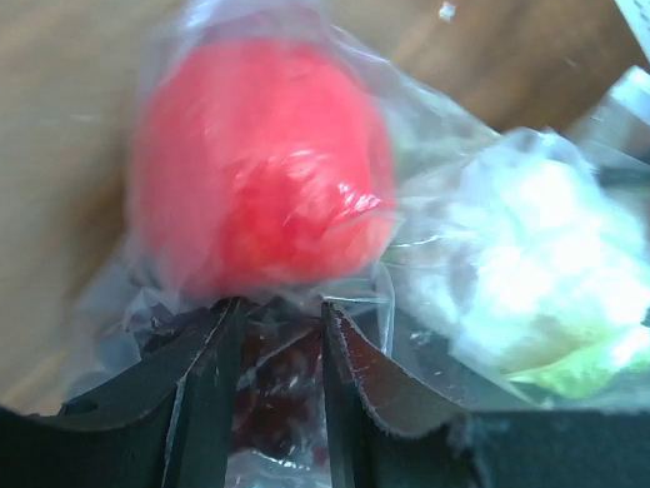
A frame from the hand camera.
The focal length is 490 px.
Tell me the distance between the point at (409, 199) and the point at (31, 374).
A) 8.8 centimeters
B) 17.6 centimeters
B
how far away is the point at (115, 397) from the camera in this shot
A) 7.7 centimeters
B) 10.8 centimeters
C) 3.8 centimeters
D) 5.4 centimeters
A
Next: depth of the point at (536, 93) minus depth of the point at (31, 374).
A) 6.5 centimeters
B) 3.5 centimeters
A
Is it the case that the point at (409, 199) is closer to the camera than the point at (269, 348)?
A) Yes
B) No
B
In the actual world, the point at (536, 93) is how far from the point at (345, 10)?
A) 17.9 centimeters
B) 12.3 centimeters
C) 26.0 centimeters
B
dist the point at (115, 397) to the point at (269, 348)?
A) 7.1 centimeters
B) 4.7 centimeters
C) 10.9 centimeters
A
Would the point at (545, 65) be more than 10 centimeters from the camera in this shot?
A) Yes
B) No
A
